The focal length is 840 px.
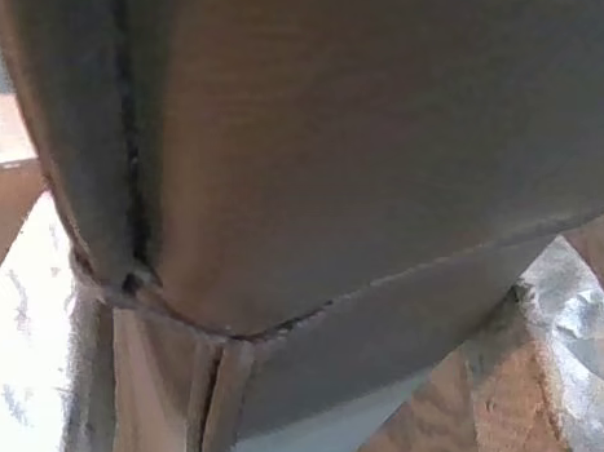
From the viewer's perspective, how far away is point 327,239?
0.070m

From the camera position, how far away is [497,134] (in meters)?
0.064

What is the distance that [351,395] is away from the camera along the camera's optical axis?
112 mm

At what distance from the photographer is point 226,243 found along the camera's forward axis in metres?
0.068

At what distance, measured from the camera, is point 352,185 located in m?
0.065

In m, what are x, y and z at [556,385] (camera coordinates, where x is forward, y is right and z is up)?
(0.087, 0.025, -0.016)

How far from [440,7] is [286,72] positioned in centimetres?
1.0

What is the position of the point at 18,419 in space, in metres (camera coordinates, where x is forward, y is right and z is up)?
(0.076, -0.027, -0.018)

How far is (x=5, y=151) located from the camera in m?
0.631

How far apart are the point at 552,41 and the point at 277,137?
0.019 metres

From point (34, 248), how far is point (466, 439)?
0.561m

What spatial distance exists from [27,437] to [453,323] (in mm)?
53

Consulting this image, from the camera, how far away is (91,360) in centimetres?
8.7

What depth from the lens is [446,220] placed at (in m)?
0.072

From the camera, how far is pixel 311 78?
0.181 ft

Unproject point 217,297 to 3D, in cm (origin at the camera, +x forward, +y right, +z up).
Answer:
(7.5, -0.8, -0.6)
